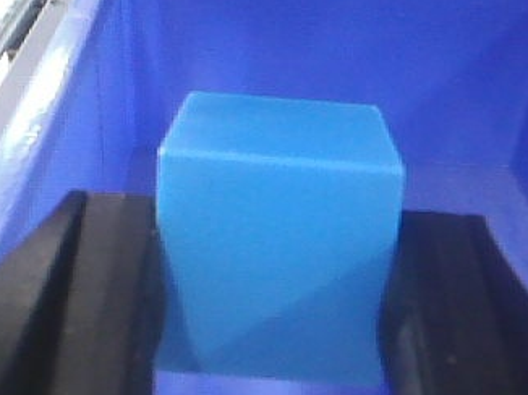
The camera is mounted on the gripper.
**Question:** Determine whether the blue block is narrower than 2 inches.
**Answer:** Yes.

